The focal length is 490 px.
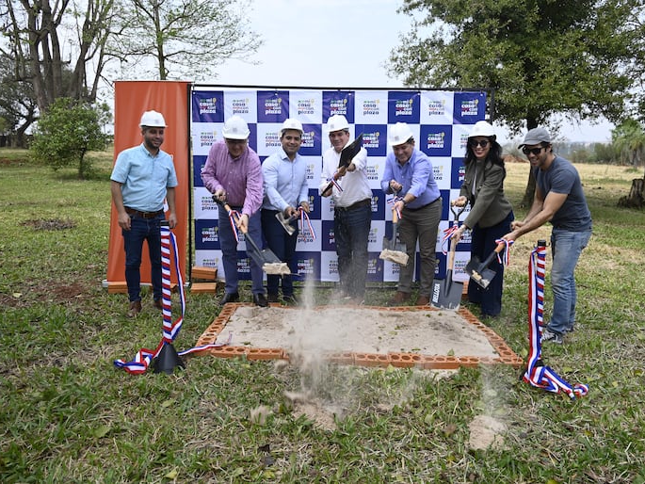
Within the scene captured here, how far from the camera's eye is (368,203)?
488 centimetres

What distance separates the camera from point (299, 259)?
549 cm

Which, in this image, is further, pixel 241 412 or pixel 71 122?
pixel 71 122

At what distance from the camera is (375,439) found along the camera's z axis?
2706mm

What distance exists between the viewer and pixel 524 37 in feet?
37.5

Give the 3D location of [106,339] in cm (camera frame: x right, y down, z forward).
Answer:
(-174, 79, 397)

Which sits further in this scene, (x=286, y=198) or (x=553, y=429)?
(x=286, y=198)

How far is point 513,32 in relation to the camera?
1173 cm

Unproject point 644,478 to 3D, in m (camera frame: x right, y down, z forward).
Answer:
(1.62, 1.19, 2.41)

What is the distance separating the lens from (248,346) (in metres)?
3.78

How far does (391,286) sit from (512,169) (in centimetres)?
2899

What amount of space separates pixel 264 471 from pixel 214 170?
3.05 m

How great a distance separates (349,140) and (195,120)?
1681 millimetres

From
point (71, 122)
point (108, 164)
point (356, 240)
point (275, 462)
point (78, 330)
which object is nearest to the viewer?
point (275, 462)

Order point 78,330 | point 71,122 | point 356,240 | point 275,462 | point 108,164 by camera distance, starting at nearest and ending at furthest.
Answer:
point 275,462 → point 78,330 → point 356,240 → point 71,122 → point 108,164

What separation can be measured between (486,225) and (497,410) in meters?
1.99

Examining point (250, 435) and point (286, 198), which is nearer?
point (250, 435)

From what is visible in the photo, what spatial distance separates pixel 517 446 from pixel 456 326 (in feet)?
5.44

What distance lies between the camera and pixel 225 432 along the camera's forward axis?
2.75 meters

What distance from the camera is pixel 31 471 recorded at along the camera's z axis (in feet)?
7.98

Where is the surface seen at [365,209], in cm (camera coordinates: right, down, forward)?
(44, -33, 486)

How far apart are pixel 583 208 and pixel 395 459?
2604 mm

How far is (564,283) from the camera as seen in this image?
3.98m
